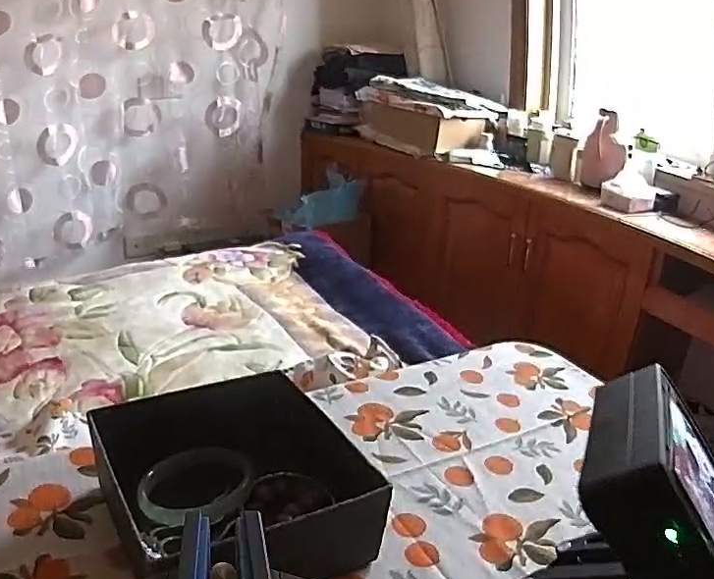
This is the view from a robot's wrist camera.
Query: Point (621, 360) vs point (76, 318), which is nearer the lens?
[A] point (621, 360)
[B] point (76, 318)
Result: [B] point (76, 318)
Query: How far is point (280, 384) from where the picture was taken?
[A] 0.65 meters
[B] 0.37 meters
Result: [B] 0.37 meters
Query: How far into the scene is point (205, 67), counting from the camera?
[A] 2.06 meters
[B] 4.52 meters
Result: [A] 2.06 meters
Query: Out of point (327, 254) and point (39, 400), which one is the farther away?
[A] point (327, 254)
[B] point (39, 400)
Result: [A] point (327, 254)
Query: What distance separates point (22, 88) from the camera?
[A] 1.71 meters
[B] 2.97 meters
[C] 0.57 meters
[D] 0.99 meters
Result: [A] 1.71 meters
